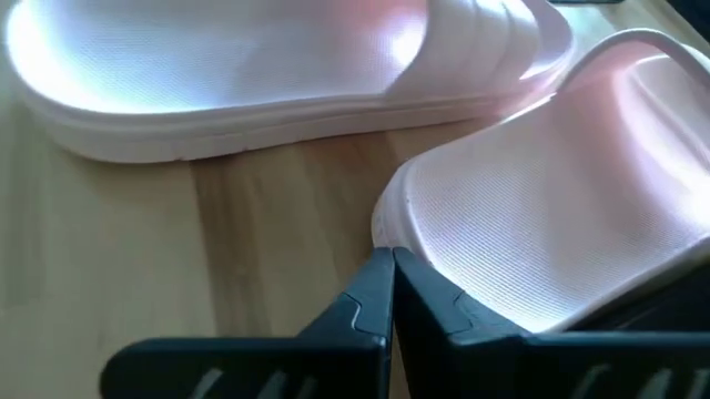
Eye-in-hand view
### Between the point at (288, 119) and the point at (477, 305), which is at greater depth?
point at (288, 119)

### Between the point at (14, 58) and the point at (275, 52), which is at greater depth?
point at (275, 52)

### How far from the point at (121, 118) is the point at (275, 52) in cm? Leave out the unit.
7.4

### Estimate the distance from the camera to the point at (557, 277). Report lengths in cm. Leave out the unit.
12.6

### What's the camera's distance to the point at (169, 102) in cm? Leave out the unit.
13.9

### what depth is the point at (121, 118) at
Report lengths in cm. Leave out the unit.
11.9

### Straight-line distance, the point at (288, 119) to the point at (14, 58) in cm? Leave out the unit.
9.5

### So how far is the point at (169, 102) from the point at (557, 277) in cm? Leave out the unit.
15.8

